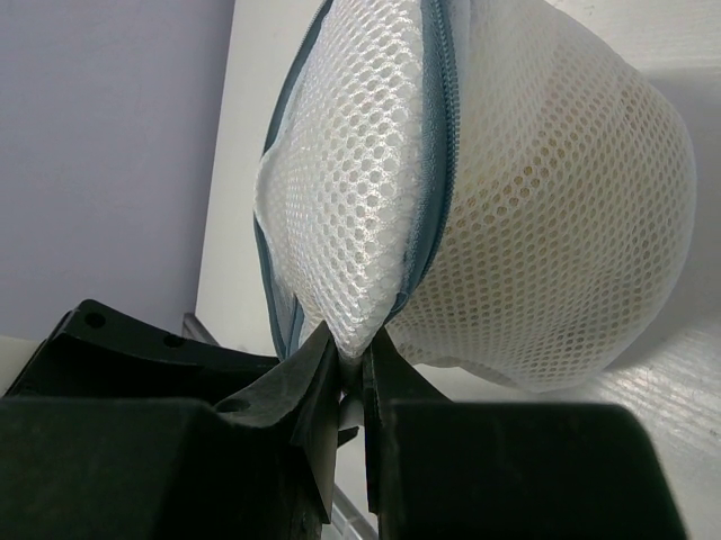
Give me the depth of the zipper near [434, 169].
(A) 20 millimetres
(B) 95 millimetres
(C) 56 millimetres
(D) 34 millimetres
Answer: (B)
Can you tell how far the bra near [552, 215] is from the camera?
(A) 124 millimetres
(B) 71 millimetres
Answer: (A)
Estimate the distance between the camera and the surface at [584, 483].
(A) 30 millimetres
(B) 92 millimetres
(C) 17 millimetres
(D) 53 millimetres
Answer: (A)
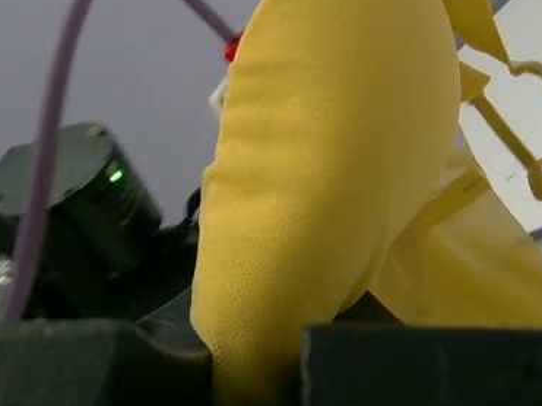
Give me the depth of the surface at [6, 140].
(A) 649 millimetres
(B) 407 millimetres
Answer: (A)
Can you tell how far the bra near [329, 126] is from the camera?
(A) 130 millimetres
(B) 83 millimetres
(C) 53 millimetres
(D) 205 millimetres
Answer: (B)
Estimate the distance between the camera and the surface at [78, 142].
(A) 255 millimetres
(B) 123 millimetres
(C) 528 millimetres
Answer: (A)
